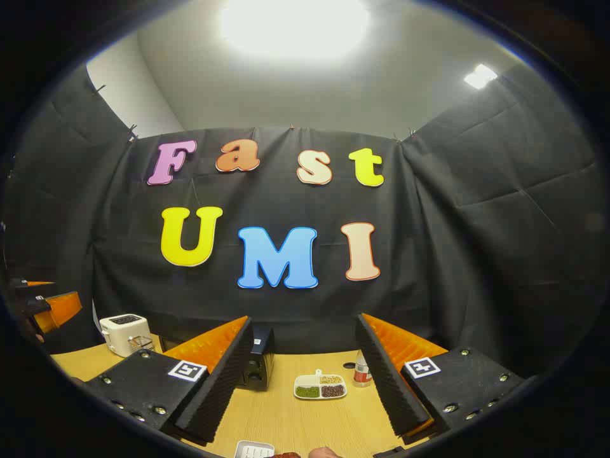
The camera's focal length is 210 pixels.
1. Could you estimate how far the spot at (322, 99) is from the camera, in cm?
190.2 cm
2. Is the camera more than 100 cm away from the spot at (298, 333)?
no
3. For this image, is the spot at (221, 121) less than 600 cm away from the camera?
yes
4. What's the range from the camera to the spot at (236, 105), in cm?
211.3 cm
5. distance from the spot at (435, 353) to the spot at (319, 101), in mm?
2564 mm
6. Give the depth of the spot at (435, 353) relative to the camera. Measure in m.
0.074 m
